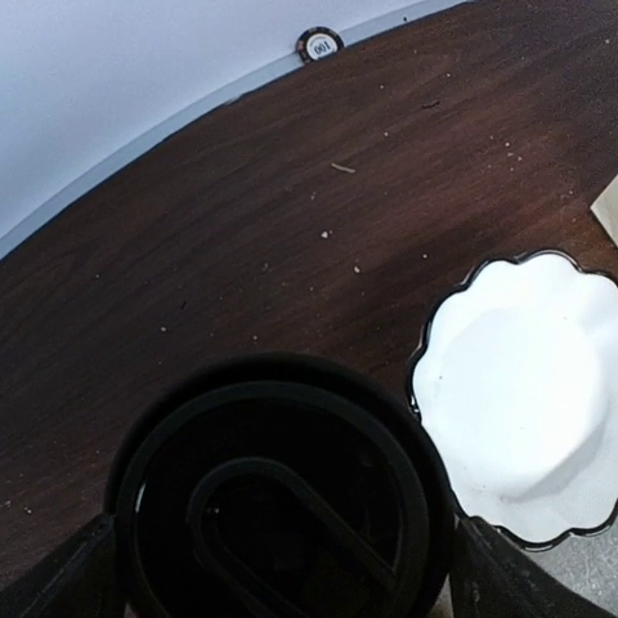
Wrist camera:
From fingertips to the scalloped white dish at (537, 395), what's the distance? Tell me briefly. Answer: Around 7 in, I'd say.
the depth at the black lid at (277, 489)? Tell me briefly. Answer: About 4 in from the camera.
